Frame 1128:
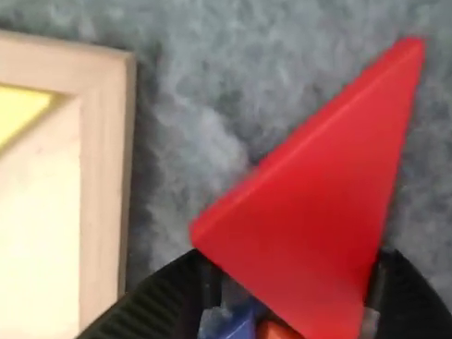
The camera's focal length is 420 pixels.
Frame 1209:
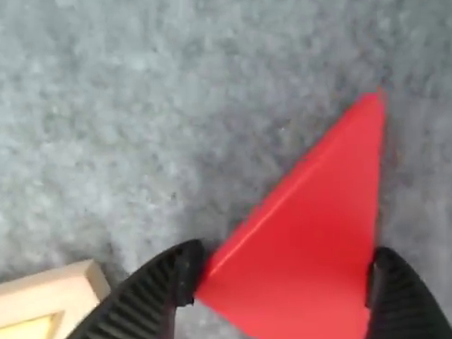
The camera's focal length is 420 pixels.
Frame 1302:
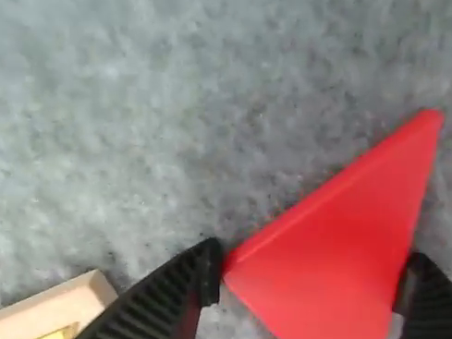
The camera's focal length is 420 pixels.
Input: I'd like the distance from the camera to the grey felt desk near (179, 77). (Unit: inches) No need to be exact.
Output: 4 inches
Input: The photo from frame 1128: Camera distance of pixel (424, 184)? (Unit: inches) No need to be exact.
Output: 4 inches
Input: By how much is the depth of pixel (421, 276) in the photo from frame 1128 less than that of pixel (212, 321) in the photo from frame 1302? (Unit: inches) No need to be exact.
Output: 1 inch
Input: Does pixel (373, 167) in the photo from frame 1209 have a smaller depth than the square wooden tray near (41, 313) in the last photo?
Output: Yes
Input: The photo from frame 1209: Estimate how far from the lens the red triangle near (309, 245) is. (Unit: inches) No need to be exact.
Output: 4 inches
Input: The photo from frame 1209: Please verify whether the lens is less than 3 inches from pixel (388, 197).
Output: No
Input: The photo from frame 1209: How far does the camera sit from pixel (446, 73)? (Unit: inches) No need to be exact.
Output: 4 inches
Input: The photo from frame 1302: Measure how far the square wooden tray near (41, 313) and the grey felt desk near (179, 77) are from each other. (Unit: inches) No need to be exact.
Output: 3 inches
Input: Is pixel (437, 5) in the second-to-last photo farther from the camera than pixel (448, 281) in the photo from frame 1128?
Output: No
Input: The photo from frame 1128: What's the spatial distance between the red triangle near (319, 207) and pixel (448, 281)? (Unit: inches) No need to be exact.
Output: 2 inches
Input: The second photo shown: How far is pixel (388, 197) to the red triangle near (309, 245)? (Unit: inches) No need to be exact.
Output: 1 inch
